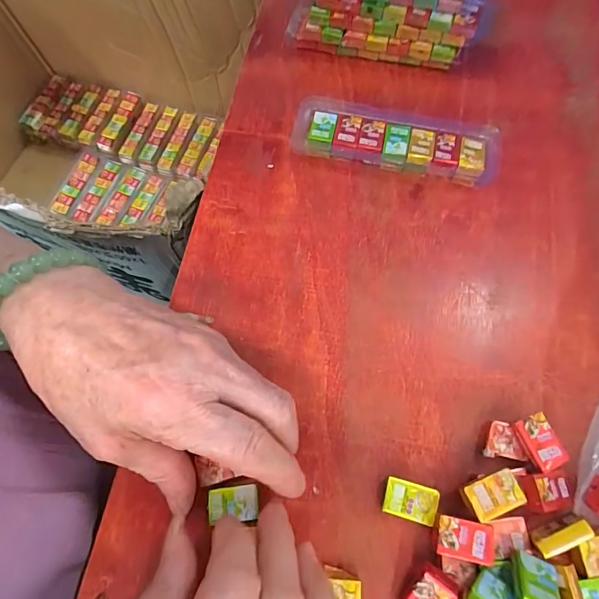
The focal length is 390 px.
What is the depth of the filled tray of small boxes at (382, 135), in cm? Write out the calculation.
Endpoints: (293, 124), (498, 161)
Physical size ≈ 14.5 cm
Size in pixels = √((498 - 293)² + (161 - 124)²) = 208 px
Distance from the camera = focal length · physical size / size in pixels = 390 · 14.5 / 208 = 27.2 cm
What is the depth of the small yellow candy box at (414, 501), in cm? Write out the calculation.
Endpoints: (384, 493), (438, 510)
Physical size ≈ 2.9 cm
Size in pixels = √((438 - 384)² + (510 - 493)²) = 57 px
Distance from the camera = focal length · physical size / size in pixels = 390 · 2.9 / 57 = 19.8 cm
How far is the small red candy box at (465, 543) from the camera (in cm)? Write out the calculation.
Endpoints: (436, 535), (495, 548)
Physical size ≈ 2.8 cm
Size in pixels = √((495 - 436)² + (548 - 535)²) = 60 px
Distance from the camera = focal length · physical size / size in pixels = 390 · 2.8 / 60 = 18.2 cm
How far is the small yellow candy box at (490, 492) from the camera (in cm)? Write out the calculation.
Endpoints: (468, 507), (519, 483)
Physical size ≈ 2.8 cm
Size in pixels = √((519 - 468)² + (507 - 483)²) = 56 px
Distance from the camera = focal length · physical size / size in pixels = 390 · 2.8 / 56 = 19.5 cm
